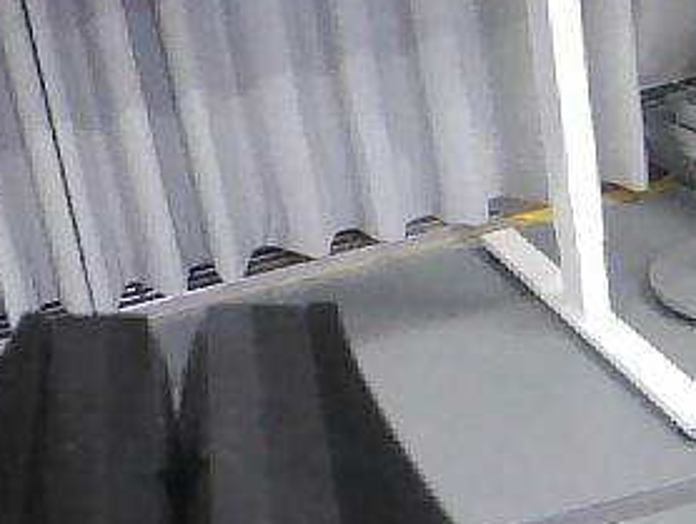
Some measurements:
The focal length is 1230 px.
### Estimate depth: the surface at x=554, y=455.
175.3 cm

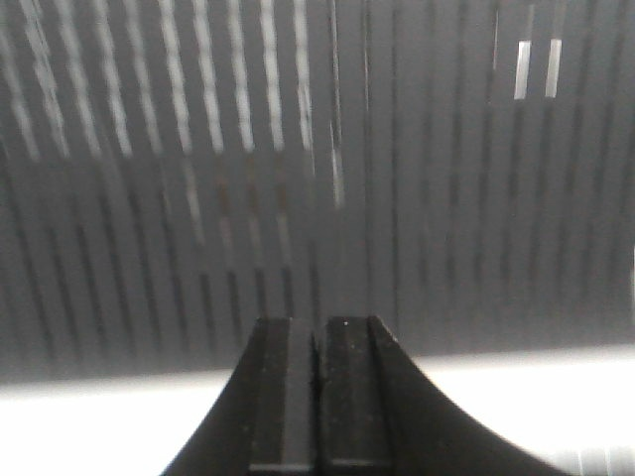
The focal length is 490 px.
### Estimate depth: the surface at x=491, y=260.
29.2 cm

